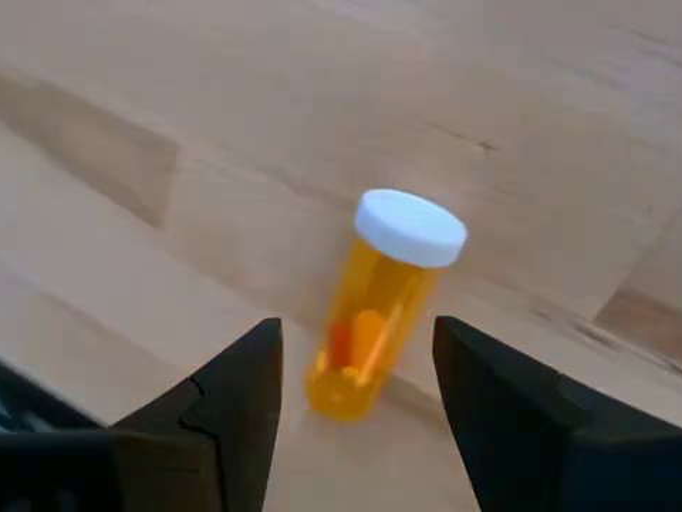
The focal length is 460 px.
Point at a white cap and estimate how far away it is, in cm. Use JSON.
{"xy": [411, 226], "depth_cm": 11.0}
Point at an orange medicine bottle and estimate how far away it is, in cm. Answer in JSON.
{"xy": [377, 309], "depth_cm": 12.5}
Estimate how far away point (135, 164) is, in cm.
14.8
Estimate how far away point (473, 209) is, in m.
0.12
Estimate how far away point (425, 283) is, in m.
0.12
